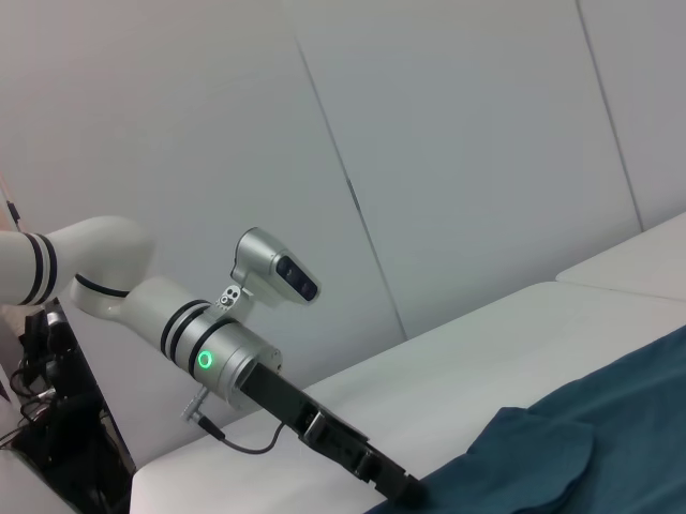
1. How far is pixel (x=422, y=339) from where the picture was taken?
86.7 cm
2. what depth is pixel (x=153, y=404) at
86.8 cm
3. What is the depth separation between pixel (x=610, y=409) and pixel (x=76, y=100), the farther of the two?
30.3 cm
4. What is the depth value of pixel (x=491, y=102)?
92.6 cm
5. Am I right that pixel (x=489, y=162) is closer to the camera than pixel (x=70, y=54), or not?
No
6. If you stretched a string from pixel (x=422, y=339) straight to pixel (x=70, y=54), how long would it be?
57.3 cm
